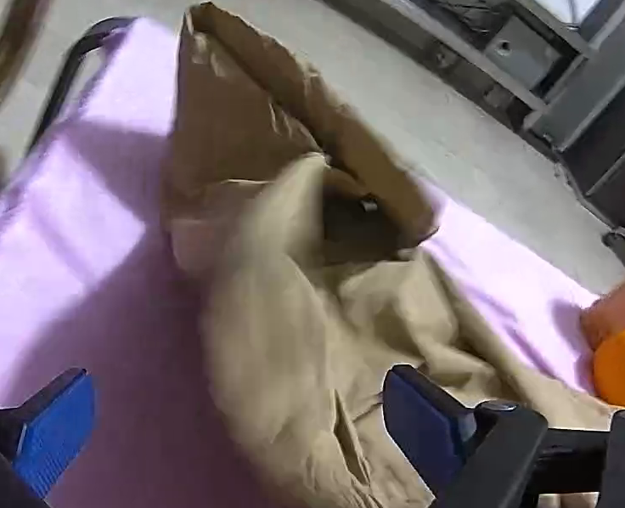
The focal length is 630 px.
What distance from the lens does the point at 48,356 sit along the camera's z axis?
0.297 metres

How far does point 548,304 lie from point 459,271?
152 mm

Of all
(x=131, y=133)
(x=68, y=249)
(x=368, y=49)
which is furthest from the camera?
(x=368, y=49)

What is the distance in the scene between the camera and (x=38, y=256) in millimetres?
332

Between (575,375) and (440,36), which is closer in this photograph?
(575,375)

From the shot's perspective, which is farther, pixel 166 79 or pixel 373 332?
pixel 166 79

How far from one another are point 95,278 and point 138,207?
0.075 m

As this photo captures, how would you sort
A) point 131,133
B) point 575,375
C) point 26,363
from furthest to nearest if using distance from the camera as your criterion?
point 575,375 > point 131,133 > point 26,363

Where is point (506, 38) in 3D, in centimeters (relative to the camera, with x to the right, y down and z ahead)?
(79.4, -84.8, 236.5)

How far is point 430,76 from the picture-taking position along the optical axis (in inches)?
93.54

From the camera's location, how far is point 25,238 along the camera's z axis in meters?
0.332

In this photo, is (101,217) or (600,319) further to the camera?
(600,319)

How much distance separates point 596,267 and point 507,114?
0.843 m

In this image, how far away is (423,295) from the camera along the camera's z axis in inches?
17.61

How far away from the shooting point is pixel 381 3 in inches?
95.03

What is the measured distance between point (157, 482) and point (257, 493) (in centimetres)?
5.6

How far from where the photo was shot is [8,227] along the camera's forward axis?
1.079 ft

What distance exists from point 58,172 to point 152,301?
106 mm

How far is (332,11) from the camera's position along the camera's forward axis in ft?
7.361

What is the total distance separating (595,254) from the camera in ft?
7.208

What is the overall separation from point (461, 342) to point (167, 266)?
21.6 cm

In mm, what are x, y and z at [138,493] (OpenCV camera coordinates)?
(-80, 115, 278)

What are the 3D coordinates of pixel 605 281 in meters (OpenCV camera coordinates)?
(1.036, 0.105, 2.077)
